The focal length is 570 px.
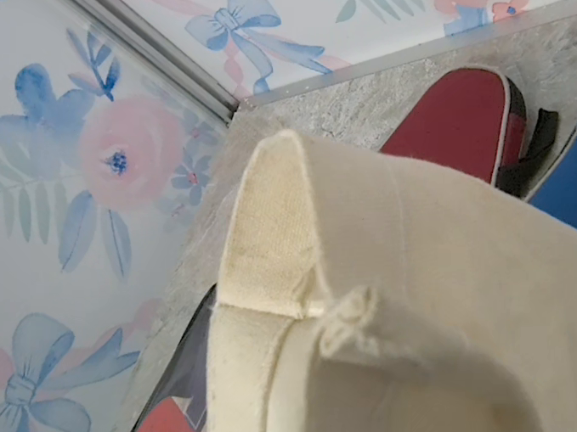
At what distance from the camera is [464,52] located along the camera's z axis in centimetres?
51.6

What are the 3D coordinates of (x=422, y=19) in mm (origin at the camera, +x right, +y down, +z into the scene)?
(125, -171, 509)

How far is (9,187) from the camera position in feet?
2.047

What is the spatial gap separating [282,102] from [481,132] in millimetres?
331

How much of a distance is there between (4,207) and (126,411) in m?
0.237

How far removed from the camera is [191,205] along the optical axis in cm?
75.8

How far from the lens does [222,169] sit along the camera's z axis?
75.2cm

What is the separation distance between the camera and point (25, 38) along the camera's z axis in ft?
2.095

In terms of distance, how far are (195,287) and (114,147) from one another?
6.94 inches

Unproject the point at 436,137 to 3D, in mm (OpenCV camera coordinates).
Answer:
(119, -59, 444)

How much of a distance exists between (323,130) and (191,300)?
237 millimetres

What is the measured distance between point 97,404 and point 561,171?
54.1 cm

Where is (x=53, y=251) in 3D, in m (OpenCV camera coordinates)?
(-0.238, 0.033, 0.646)

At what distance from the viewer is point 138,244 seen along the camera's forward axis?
2.323ft

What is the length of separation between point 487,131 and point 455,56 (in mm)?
143

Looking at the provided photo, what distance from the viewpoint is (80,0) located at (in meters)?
0.651

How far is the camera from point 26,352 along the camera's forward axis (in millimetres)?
628

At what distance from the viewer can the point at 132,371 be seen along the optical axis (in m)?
0.697
